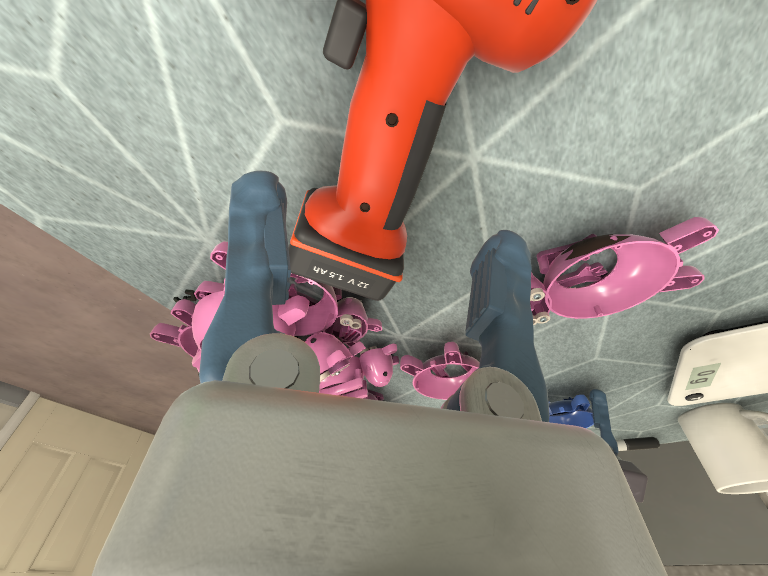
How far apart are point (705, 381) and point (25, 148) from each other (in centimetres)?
62.5

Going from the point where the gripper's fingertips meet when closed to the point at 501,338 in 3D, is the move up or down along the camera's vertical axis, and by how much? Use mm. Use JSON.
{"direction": "down", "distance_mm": 36}

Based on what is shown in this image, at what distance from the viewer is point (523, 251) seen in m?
0.113

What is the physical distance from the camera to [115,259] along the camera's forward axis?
259 mm

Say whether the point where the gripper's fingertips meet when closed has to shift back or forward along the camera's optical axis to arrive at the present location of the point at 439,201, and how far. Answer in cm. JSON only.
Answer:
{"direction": "forward", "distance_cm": 9.8}

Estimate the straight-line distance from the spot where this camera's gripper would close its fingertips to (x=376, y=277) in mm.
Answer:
80

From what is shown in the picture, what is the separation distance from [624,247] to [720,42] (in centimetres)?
11.9

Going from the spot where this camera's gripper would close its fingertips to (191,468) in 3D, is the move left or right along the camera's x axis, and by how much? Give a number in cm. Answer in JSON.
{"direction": "left", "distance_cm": 2.4}

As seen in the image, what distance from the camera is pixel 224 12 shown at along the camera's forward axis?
0.147m

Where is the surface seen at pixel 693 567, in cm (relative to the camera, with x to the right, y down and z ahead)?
(71.0, 64.1, 75.6)

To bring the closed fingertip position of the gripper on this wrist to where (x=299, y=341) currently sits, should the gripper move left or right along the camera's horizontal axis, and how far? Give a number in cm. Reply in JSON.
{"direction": "left", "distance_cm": 1.9}

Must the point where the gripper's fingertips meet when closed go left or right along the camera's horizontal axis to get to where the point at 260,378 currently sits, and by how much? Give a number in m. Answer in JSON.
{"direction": "left", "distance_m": 0.025}

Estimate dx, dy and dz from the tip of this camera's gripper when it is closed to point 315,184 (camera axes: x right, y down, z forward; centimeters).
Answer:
(-4.5, -4.3, 8.9)

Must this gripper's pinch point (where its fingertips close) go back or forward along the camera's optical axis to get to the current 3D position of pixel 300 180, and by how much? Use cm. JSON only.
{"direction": "forward", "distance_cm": 8.7}

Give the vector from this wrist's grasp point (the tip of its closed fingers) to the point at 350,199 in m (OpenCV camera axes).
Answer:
(-0.019, -0.024, 0.051)

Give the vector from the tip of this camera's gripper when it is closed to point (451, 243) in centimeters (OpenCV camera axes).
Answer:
(4.9, -1.1, 12.5)

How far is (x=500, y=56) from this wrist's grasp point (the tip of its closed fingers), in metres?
0.078

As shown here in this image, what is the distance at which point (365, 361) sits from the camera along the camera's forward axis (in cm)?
32.7

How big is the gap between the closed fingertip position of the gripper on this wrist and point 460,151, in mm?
103

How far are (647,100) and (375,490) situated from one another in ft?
0.749
